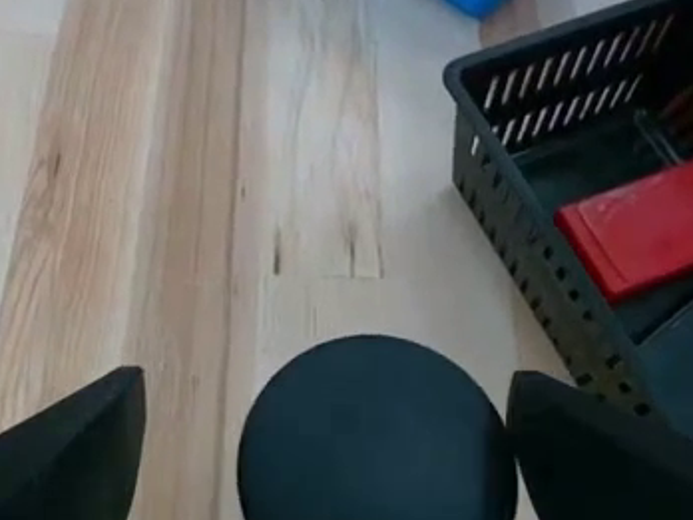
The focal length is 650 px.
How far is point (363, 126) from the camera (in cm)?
25.2
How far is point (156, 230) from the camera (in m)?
0.23
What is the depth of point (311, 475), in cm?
10.4
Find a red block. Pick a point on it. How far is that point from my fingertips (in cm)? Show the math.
Where the fingertips would meet: pixel (330, 396), depth ~ 10.9 cm
Red block: pixel (668, 224), depth ~ 21.6 cm
Ahead = object depth - fingertip depth = 21.6 - 10.9 = 10.7 cm
Right of the fingertips ~ 12.4 cm
Down from the fingertips ~ -3.9 cm
Distance = sqrt(ahead**2 + right**2 + down**2) = sqrt(10.7**2 + 12.4**2 + (-3.9)**2) = 16.8 cm
